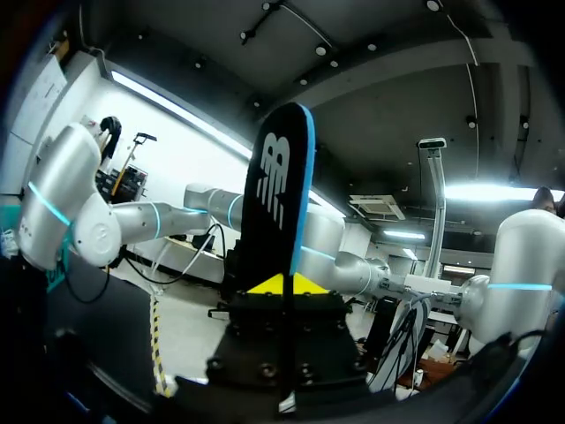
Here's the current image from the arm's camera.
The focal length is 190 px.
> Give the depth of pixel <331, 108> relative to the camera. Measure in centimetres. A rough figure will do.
241 centimetres
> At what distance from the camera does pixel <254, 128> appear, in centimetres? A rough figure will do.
300 centimetres
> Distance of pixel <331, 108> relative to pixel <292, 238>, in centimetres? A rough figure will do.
282 centimetres
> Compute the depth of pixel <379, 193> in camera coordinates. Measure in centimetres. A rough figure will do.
359 centimetres
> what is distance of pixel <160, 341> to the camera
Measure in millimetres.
1027 millimetres
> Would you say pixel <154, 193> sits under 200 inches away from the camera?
yes
